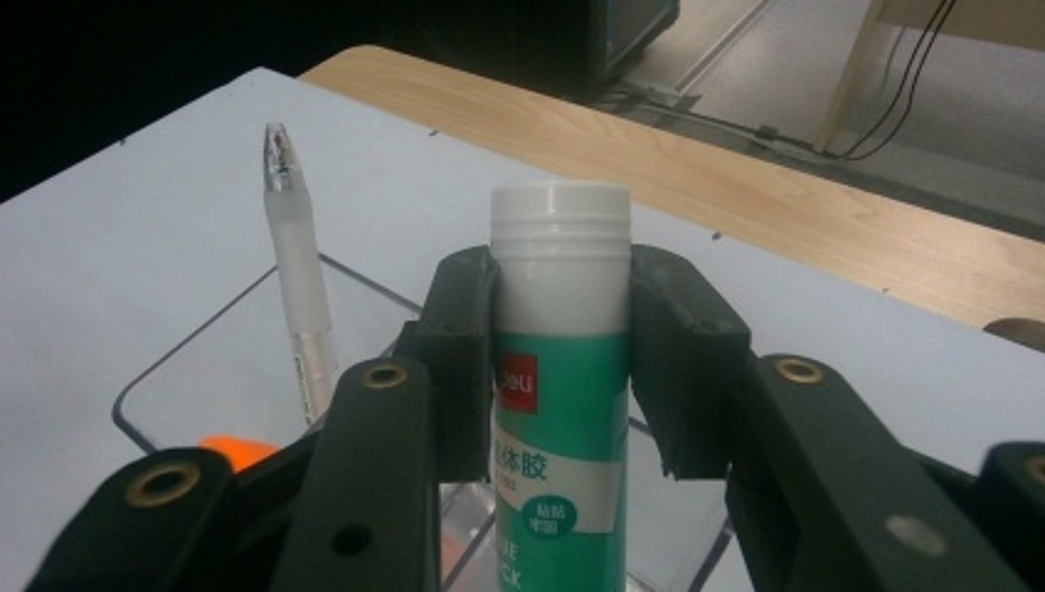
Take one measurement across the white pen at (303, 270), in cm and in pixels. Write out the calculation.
Physical size ≈ 1.1 cm
Endpoints: (279, 275), (320, 268)
Apparent size = √((320 − 279)² + (275 − 268)²) = 42 px
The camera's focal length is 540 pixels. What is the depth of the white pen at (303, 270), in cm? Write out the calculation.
Distance from the camera = focal length × physical size / apparent size = 540 × 1.1 / 42 = 14.1 cm
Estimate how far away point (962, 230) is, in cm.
30.0
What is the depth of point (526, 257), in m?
0.092
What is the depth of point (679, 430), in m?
0.077
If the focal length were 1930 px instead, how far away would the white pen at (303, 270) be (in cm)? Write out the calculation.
Distance from the camera = focal length × physical size / apparent size = 1930 × 1.1 / 42 = 50.5 cm
